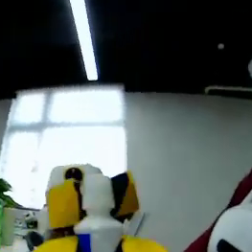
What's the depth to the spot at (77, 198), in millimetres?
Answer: 109 millimetres
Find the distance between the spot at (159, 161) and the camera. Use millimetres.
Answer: 2431 millimetres
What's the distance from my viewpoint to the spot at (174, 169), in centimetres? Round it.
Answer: 239 centimetres
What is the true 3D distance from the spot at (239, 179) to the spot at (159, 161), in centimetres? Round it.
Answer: 115 centimetres
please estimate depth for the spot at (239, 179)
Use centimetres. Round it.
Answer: 232 centimetres
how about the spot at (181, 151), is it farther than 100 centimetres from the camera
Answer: yes
